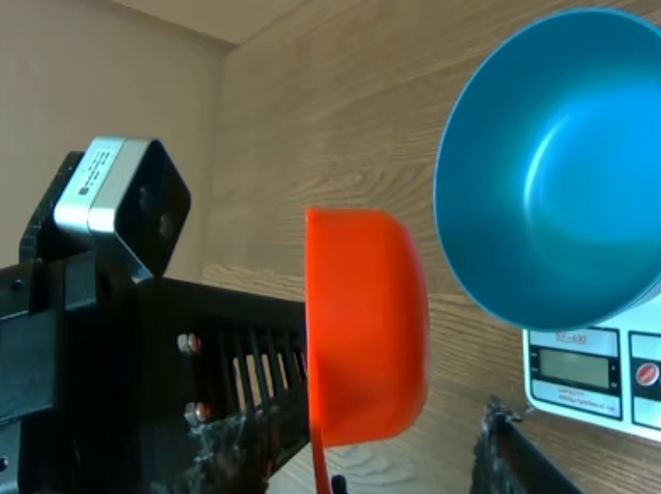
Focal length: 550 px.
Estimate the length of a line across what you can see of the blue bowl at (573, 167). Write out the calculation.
Actual size ≈ 16.2 cm
Edges: (521, 324), (625, 13)
Size in pixels = √((625 − 521)² + (324 − 13)²) = 328 px
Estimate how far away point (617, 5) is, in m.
0.375
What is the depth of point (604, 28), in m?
0.277
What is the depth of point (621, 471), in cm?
34.3
